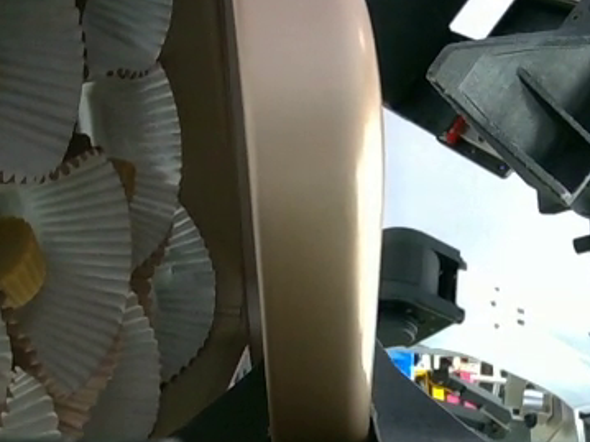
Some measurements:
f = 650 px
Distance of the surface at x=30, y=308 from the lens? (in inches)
I'd say 8.1 in.
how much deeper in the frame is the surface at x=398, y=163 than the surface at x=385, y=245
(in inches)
Around 12.5 in deeper.
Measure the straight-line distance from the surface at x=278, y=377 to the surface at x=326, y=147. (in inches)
Straight line: 1.0 in.
